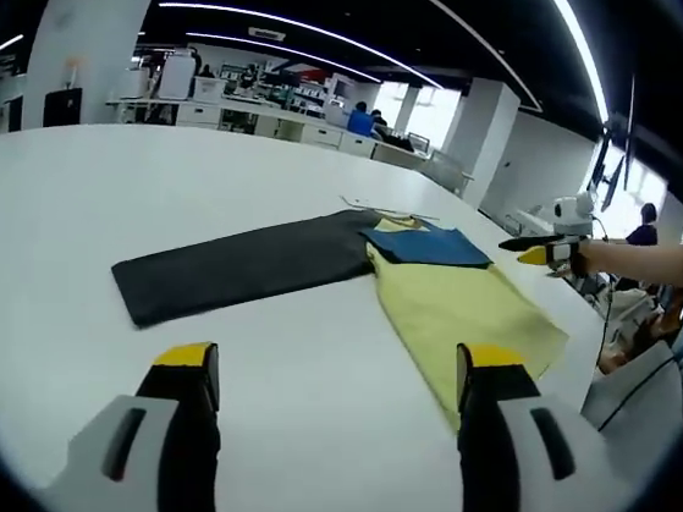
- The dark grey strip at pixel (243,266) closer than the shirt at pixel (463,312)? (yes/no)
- Yes.
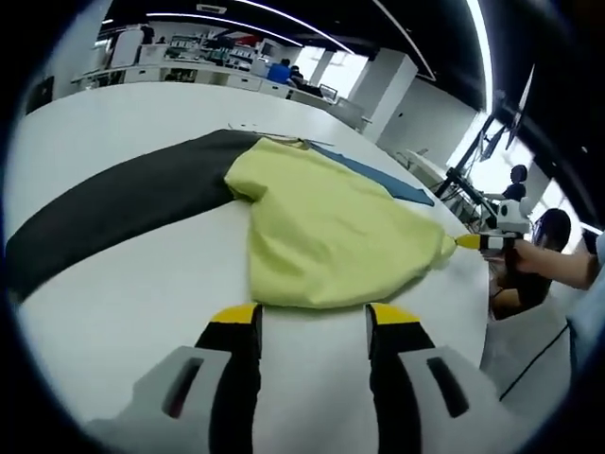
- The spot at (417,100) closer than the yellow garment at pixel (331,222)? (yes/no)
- No.
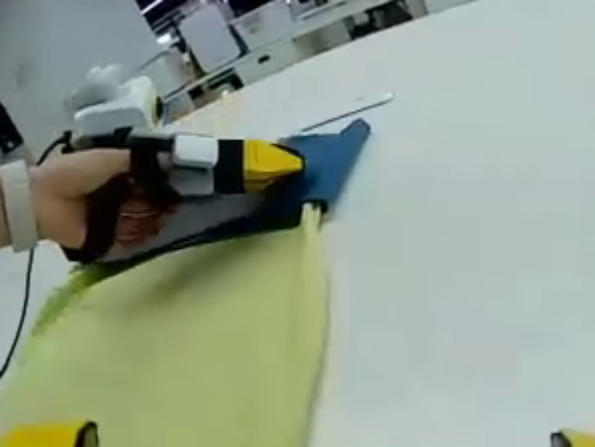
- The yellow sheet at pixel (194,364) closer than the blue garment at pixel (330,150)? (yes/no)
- Yes.
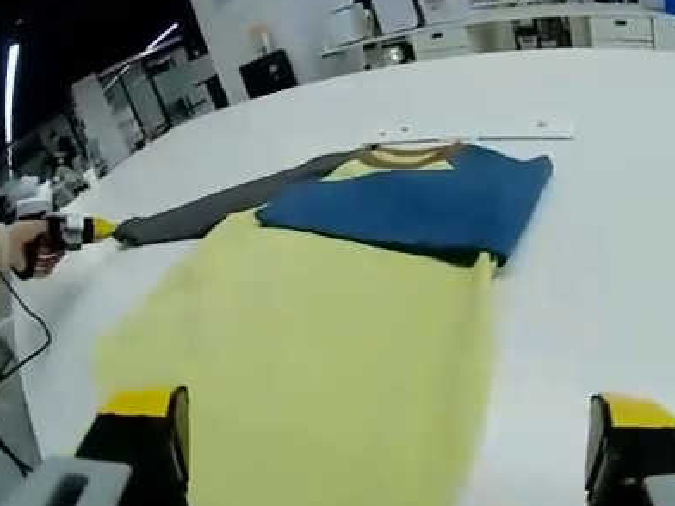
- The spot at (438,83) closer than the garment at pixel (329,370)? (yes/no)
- No.
